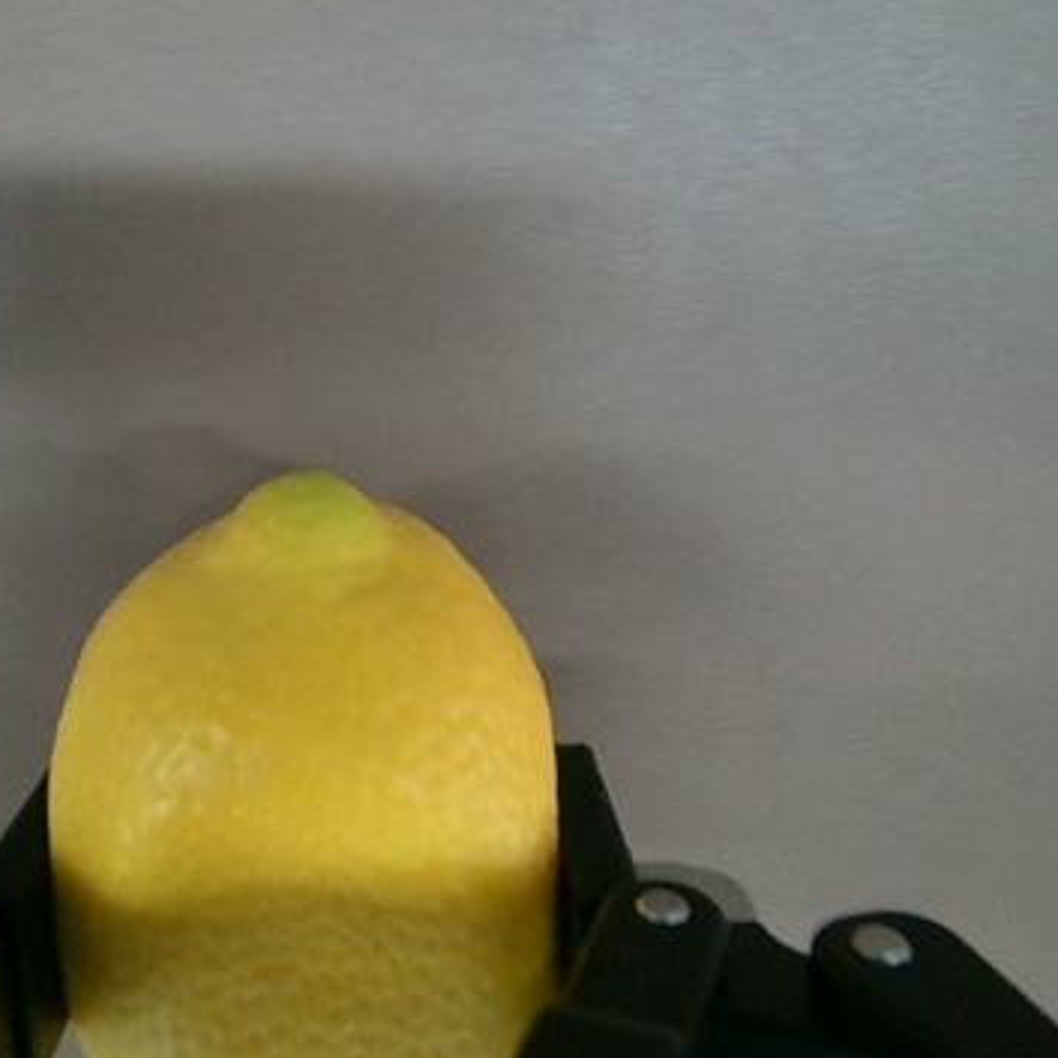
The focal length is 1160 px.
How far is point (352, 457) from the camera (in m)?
0.173
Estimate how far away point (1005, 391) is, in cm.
16.9
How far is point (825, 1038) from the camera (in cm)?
10.2
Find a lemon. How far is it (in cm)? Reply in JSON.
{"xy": [304, 804], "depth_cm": 10.9}
